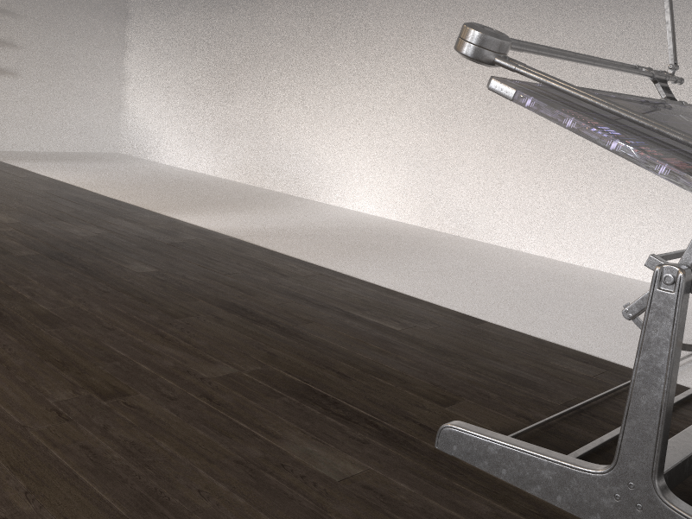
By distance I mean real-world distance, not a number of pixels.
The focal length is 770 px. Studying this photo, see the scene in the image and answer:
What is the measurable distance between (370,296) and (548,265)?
4.98 ft

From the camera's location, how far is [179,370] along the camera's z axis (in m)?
2.26

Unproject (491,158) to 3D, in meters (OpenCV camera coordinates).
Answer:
(0.92, -0.64, 4.83)

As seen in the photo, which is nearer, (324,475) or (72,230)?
(324,475)

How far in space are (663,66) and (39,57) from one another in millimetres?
5657

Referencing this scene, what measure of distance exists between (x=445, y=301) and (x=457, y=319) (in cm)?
28

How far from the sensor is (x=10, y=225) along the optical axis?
3957 mm

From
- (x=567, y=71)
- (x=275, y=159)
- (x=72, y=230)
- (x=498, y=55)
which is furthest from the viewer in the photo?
(x=275, y=159)

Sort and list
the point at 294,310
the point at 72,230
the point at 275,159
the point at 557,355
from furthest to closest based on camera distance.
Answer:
the point at 275,159, the point at 72,230, the point at 294,310, the point at 557,355

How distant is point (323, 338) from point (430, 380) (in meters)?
0.46

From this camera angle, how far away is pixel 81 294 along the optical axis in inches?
114

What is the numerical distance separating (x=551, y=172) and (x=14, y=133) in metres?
5.16

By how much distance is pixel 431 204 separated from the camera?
17.0 ft

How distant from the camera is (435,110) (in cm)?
510

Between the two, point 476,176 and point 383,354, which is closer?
point 383,354

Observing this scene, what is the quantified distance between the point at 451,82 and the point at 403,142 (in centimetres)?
56

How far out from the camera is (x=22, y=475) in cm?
161

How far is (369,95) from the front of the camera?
550 centimetres

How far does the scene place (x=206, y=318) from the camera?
9.08ft

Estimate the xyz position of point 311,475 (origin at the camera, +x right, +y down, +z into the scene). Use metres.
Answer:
(-0.08, 0.48, 1.74)

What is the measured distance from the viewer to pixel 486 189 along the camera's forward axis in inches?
192

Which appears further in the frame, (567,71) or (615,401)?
(567,71)

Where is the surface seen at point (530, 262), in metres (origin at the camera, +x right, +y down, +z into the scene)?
(1.07, 0.01, 4.44)
